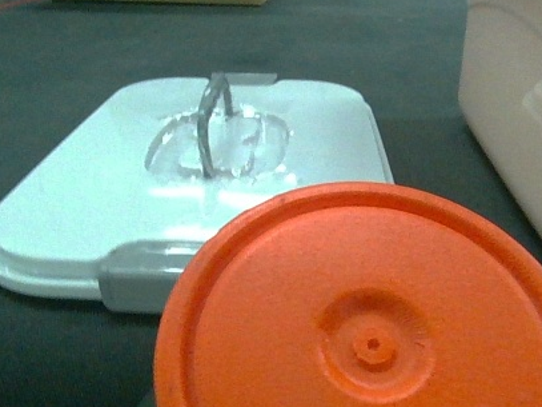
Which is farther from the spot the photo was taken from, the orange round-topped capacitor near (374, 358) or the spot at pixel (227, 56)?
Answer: the spot at pixel (227, 56)
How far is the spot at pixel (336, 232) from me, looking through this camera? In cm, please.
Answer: approx. 6.7 cm
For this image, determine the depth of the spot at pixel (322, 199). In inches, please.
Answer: approx. 2.8 in
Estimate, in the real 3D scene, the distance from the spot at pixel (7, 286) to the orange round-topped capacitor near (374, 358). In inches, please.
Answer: approx. 10.3 in
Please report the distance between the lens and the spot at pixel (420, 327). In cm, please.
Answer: approx. 6.2 cm
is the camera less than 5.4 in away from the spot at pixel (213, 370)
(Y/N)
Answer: Y
